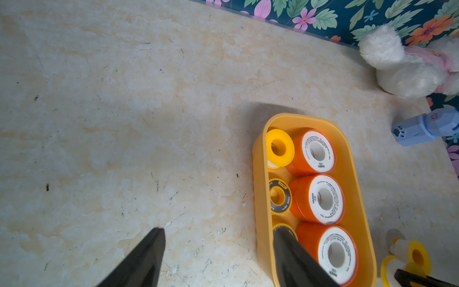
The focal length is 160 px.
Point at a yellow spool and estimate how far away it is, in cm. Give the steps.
Pixel: (279, 142)
Edges: (279, 129), (281, 166)
Size in the image = √((281 - 279)² + (166 - 129)²) = 37 px
True size ≈ 5.8 cm
Distance from the camera = focal length · true size / size in the image = 160 · 5.8 / 37 = 25.1 cm
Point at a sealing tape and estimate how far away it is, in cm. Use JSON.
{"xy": [329, 243], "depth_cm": 22.3}
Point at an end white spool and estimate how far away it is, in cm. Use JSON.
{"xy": [318, 150], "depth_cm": 28.0}
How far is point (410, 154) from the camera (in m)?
0.406
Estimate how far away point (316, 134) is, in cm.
27.9
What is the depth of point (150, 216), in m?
0.228
